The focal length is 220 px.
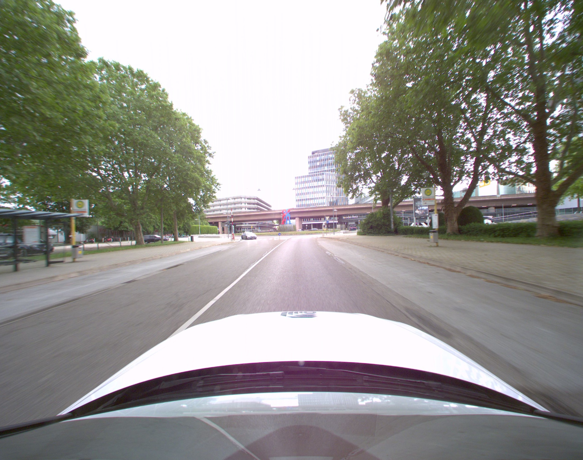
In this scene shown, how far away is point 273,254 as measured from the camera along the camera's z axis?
13.9m

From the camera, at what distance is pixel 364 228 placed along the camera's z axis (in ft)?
114

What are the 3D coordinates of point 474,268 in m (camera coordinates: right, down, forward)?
(5.25, 1.15, 6.42)

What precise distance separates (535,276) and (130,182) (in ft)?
90.1

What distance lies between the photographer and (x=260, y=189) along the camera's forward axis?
30425 mm

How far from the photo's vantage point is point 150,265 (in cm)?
1168

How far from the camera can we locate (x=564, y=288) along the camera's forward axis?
4.20 meters

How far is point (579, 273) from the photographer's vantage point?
5.15 metres

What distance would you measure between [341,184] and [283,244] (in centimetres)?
1823

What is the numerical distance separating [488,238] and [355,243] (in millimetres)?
9269

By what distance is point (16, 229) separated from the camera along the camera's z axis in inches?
370

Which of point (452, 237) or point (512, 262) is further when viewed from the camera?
point (452, 237)

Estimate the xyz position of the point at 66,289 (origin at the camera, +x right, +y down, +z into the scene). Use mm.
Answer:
(-7201, 1881, 6870)

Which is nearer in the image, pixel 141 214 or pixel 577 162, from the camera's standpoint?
pixel 577 162

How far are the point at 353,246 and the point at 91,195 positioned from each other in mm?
27603

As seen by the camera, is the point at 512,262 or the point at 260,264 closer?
the point at 512,262

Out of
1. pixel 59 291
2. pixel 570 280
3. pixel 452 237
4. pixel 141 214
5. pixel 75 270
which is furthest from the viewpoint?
pixel 141 214

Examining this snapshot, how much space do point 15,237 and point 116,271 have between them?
402 cm

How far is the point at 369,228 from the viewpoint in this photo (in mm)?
34208

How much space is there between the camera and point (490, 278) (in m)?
5.75

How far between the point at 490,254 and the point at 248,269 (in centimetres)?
947

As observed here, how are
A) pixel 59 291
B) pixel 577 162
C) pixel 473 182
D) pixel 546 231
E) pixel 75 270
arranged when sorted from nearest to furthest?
1. pixel 59 291
2. pixel 75 270
3. pixel 546 231
4. pixel 577 162
5. pixel 473 182

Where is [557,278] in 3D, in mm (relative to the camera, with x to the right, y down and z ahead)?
(5912, 1106, 4915)
